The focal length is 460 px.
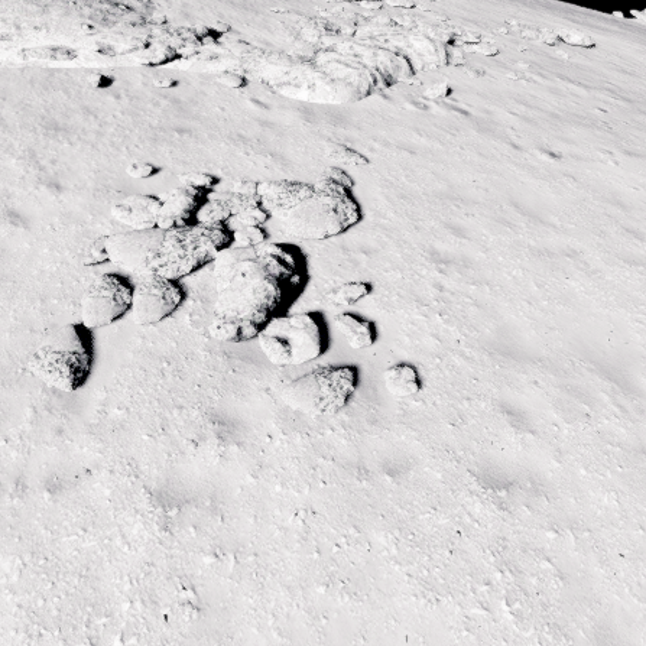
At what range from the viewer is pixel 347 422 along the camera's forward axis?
658 centimetres

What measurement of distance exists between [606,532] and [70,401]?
23.9ft

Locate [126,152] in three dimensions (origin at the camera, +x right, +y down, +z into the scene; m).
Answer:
(-4.37, -3.80, 10.30)

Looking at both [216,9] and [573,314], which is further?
[216,9]

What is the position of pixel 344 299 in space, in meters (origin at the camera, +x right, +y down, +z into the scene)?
(0.37, -0.39, 7.83)

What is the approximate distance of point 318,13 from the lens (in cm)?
1919

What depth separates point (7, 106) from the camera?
11070 mm

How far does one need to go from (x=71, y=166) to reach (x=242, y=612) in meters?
9.09

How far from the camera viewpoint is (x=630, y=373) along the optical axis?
7580 mm

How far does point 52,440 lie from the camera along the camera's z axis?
603 centimetres

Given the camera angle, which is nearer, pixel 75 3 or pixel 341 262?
pixel 341 262

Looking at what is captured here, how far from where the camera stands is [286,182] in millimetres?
9686

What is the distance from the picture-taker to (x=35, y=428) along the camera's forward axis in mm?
6103

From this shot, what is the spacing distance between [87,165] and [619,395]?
11.0 metres

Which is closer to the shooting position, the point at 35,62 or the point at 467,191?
the point at 467,191

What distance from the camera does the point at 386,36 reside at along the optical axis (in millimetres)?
16307

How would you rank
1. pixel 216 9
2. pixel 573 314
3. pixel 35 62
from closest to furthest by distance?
pixel 573 314 → pixel 35 62 → pixel 216 9

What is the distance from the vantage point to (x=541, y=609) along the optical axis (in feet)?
17.5

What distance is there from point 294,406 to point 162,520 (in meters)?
2.15

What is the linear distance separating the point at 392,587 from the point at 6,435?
16.9 ft

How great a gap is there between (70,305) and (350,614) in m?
6.01

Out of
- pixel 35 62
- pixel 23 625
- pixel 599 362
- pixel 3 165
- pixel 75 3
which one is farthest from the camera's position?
pixel 75 3

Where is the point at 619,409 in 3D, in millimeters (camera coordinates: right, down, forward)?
(4579, 1338, 7117)
